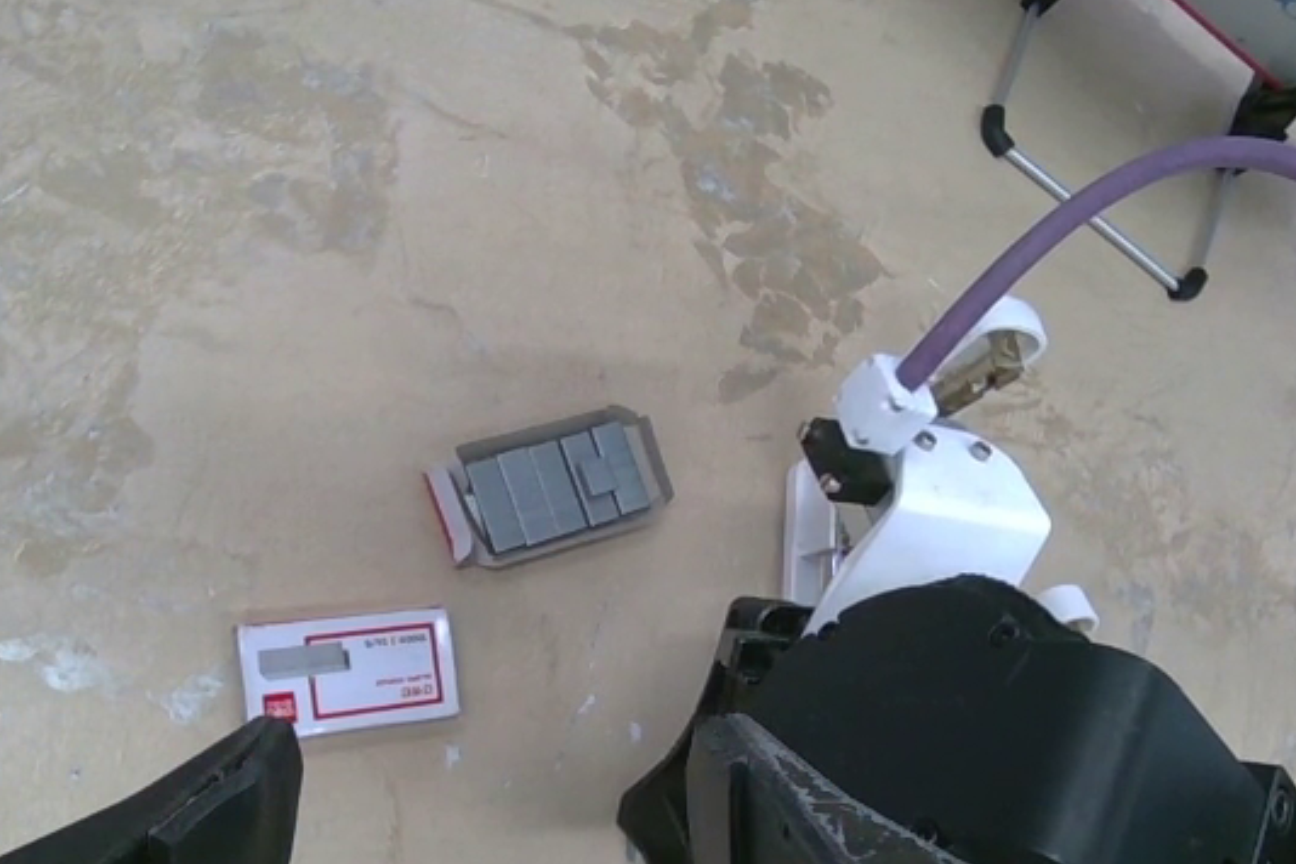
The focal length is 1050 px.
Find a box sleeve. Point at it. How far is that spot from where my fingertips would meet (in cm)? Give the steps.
Where the fingertips would meet: at (507, 740), depth ≈ 14.8 cm
Box sleeve: at (350, 675), depth ≈ 33.4 cm
Ahead = object depth - fingertip depth = 33.4 - 14.8 = 18.6 cm
Right of the fingertips ≈ -6.0 cm
Down from the fingertips ≈ 1.1 cm
Total distance = √(ahead² + right² + down²) = √(18.6² + (-6.0)² + 1.1²) = 19.6 cm
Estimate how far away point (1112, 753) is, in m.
0.151
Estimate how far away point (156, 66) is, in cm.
35.9
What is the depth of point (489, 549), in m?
0.370
